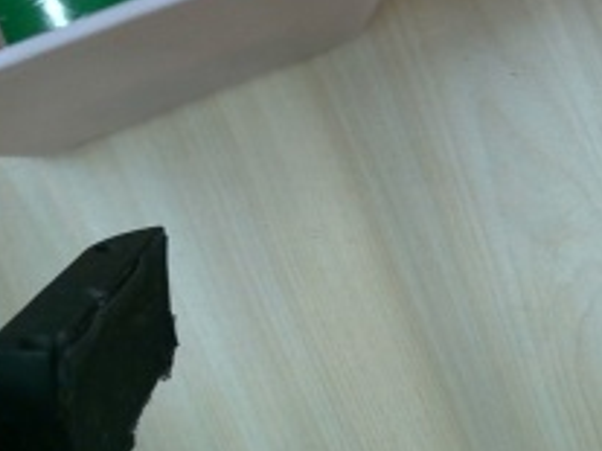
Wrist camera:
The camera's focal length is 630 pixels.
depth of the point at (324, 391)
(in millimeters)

246 mm

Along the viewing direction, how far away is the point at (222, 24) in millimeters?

137 mm

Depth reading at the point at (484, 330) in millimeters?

243 mm

